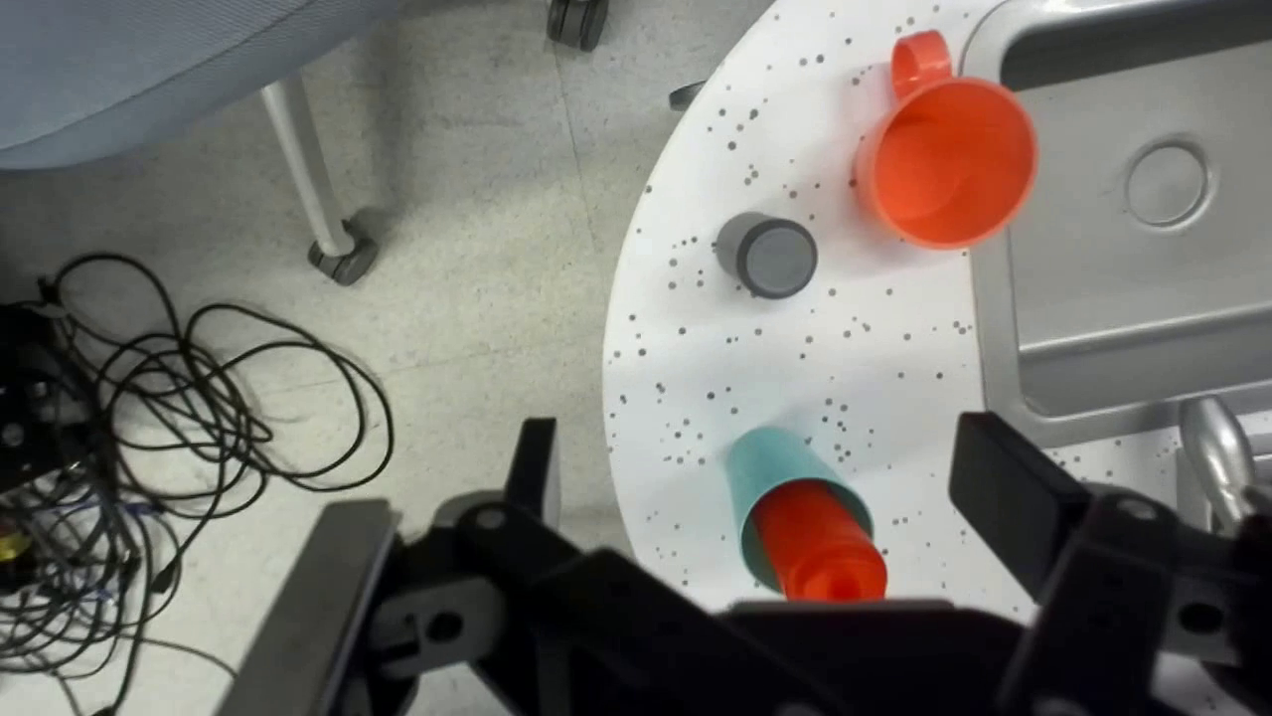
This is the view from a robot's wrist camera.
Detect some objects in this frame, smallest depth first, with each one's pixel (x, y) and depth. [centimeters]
orange mug: [954, 161], 27.9 cm
teal cup: [765, 458], 27.9 cm
metal sink: [1133, 280], 36.1 cm
gray office chair: [81, 81], 37.2 cm
black cable: [110, 544], 94.1 cm

